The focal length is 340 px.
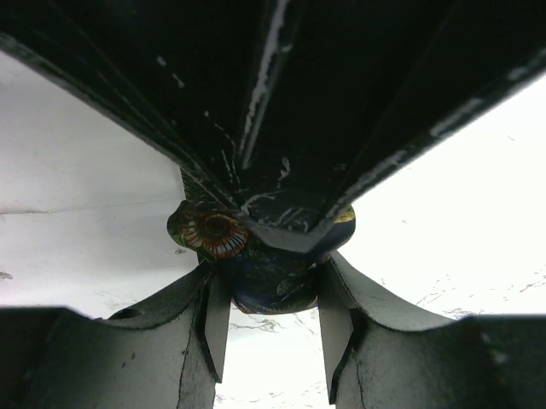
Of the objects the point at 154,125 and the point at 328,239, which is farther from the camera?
the point at 328,239

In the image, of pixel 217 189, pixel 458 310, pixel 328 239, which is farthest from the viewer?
pixel 458 310

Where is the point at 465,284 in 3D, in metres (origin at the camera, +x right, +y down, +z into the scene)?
(0.109, 0.046, 0.194)

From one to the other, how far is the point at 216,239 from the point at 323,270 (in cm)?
3.8

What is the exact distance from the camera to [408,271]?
18.4cm

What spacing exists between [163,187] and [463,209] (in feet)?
0.481

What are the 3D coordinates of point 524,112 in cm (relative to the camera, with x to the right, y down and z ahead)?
(11.2, -4.3, 15.1)

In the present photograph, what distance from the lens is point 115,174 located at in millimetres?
137

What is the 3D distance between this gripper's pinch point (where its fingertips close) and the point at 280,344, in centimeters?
7.7

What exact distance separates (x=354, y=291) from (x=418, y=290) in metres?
0.121

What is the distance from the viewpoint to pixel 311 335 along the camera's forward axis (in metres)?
0.195

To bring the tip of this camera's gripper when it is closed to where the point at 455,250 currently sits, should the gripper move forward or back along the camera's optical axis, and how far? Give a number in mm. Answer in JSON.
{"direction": "forward", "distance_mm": 32}

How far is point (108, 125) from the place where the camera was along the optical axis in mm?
128

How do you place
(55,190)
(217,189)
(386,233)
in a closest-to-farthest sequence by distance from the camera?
(217,189) → (55,190) → (386,233)

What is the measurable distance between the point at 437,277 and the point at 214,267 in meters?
0.137

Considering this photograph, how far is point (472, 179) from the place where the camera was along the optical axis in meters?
0.163

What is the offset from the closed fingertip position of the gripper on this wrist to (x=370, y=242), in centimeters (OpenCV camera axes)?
(4.9, 0.0, 2.2)

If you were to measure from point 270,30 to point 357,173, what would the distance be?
3.0 cm

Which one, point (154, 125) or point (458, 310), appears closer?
point (154, 125)

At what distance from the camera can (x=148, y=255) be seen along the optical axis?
156 mm

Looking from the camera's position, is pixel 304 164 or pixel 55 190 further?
pixel 55 190

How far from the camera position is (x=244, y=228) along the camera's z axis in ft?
0.334

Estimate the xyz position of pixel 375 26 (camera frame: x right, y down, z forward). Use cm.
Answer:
(1.2, -2.2, 4.2)

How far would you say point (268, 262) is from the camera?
0.108 m

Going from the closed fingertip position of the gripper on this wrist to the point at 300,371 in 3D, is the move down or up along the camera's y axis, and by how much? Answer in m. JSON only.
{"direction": "down", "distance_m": 0.085}

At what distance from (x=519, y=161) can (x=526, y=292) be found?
94 millimetres

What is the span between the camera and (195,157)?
0.063m
